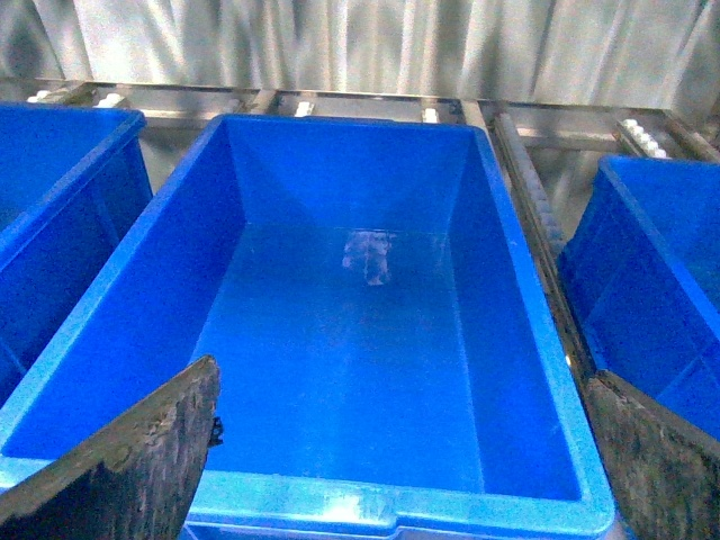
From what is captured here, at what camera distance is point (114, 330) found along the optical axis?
1.120ft

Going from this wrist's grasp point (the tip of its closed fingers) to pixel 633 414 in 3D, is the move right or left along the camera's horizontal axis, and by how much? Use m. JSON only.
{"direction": "right", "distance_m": 0.044}

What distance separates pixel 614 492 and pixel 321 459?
1.154 feet

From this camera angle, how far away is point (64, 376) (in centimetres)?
28.6

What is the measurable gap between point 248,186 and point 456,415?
42.8cm

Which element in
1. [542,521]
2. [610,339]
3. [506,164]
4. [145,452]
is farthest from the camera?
[506,164]

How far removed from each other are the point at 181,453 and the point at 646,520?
0.290 feet

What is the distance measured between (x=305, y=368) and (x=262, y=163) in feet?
1.01

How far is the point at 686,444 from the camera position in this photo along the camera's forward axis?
0.07 m

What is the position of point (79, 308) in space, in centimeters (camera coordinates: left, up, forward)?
(20.0, -2.3, 31.6)

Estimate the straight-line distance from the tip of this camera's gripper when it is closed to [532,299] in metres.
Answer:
0.28

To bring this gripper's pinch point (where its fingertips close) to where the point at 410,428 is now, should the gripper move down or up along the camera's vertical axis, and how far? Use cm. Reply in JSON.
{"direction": "down", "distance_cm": 12.6}

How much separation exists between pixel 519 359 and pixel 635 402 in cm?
26.9

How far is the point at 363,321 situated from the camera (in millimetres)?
550

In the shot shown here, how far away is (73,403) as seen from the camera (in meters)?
0.29

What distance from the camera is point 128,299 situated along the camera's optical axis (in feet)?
1.19

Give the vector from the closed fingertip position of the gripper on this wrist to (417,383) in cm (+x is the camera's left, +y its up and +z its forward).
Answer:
(-5.3, -9.2, 37.8)

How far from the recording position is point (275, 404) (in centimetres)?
45.3

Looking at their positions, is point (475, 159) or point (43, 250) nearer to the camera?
point (43, 250)

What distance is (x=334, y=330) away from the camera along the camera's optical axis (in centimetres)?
53.7

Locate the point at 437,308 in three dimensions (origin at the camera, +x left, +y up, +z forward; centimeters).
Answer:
(-9.7, -4.0, 56.7)

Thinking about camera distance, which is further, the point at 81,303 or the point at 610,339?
the point at 610,339

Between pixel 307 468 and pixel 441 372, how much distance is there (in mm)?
176

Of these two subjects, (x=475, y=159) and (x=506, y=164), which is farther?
(x=506, y=164)

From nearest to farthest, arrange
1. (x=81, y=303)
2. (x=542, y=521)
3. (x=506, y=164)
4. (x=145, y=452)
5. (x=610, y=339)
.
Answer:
(x=145, y=452), (x=542, y=521), (x=81, y=303), (x=610, y=339), (x=506, y=164)

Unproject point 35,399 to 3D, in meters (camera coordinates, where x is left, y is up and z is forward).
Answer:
(0.193, -0.073, 0.264)

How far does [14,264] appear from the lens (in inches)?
14.78
